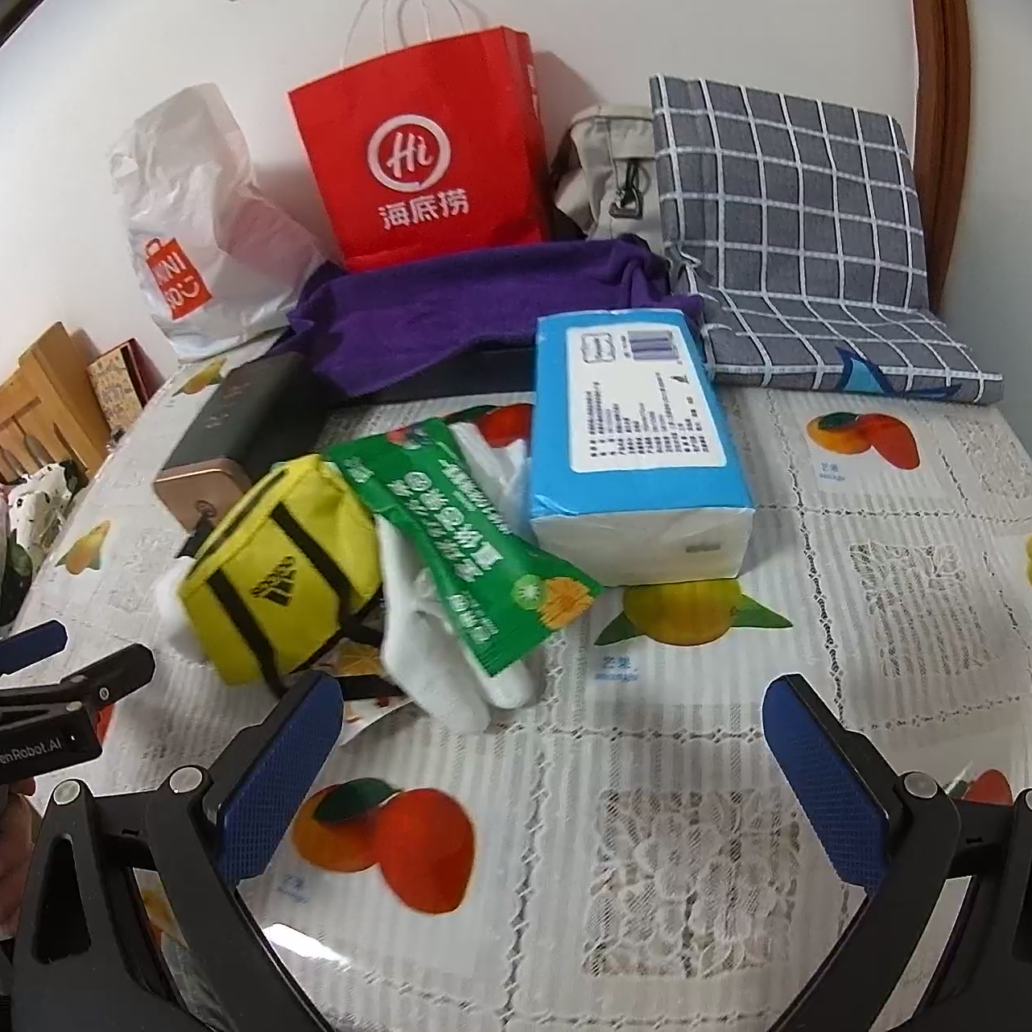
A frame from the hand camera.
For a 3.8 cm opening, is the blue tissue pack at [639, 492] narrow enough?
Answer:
No
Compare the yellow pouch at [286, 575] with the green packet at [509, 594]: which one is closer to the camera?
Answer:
The green packet
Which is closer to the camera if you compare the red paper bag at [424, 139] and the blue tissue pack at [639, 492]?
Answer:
The blue tissue pack
